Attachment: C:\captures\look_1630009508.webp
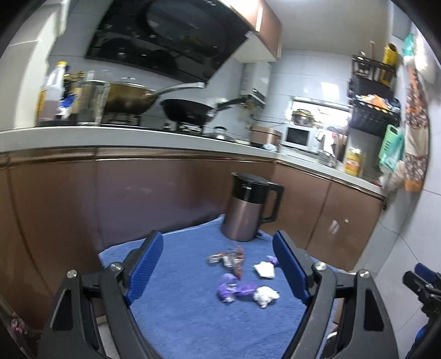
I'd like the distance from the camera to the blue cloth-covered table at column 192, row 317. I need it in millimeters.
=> 275 mm
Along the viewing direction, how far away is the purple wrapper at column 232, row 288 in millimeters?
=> 342 mm
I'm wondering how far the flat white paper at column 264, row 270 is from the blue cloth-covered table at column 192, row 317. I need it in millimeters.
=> 263 mm
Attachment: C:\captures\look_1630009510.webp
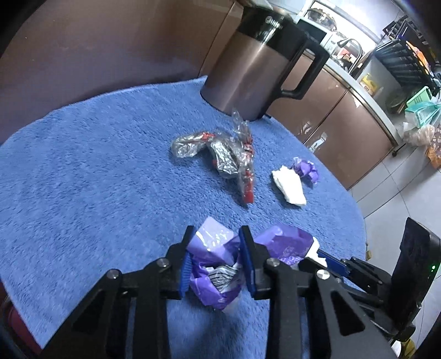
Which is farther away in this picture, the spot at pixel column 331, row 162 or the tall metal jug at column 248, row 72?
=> the spot at pixel column 331, row 162
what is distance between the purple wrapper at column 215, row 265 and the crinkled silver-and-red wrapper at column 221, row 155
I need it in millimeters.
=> 121 mm
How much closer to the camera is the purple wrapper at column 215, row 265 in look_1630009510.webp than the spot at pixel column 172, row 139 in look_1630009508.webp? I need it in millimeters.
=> 399 mm
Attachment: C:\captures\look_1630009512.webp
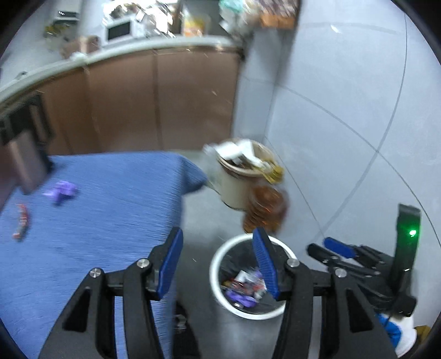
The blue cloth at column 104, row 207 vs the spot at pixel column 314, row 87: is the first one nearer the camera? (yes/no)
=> yes
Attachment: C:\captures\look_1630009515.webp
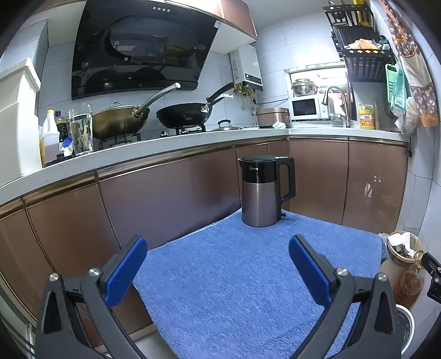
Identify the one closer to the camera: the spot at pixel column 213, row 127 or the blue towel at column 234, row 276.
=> the blue towel at column 234, row 276
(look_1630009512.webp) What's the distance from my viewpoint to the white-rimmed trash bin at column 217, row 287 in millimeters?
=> 353 mm
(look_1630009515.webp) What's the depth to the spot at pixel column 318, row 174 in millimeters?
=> 1019 mm
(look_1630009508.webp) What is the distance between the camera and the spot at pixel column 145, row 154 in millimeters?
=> 439 mm
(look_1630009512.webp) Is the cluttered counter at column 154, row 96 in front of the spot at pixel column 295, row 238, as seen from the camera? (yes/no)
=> no
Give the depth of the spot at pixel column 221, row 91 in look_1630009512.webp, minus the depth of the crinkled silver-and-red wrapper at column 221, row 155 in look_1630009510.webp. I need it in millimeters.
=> 649 mm
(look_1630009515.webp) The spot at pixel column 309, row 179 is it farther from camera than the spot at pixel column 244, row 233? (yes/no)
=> yes
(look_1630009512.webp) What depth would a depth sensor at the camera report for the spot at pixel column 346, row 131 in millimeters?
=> 325 mm
